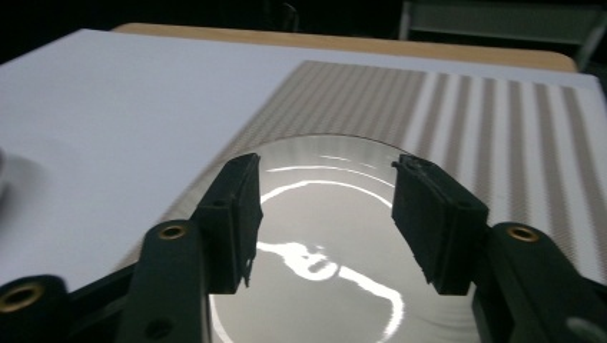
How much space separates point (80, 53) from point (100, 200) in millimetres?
384

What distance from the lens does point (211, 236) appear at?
0.074m

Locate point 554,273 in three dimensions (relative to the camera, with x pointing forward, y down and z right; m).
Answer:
(0.056, 0.019, 0.046)

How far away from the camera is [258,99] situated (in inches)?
13.42

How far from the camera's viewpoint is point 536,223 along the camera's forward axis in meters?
0.194

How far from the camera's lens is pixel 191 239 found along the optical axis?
6.8cm

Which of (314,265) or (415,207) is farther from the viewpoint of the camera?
(314,265)

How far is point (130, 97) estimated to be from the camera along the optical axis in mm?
374

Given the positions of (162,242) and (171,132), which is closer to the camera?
(162,242)

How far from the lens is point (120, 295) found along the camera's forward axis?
2.62 inches

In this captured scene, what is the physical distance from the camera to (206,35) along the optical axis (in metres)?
0.522

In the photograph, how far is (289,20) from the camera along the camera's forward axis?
1868mm

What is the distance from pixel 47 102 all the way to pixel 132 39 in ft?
0.642

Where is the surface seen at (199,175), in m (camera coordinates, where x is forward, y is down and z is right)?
(0.261, 0.003, -0.087)

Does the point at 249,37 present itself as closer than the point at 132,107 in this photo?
No

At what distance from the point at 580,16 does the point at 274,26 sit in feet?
4.582

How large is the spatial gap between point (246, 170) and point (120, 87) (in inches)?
15.37
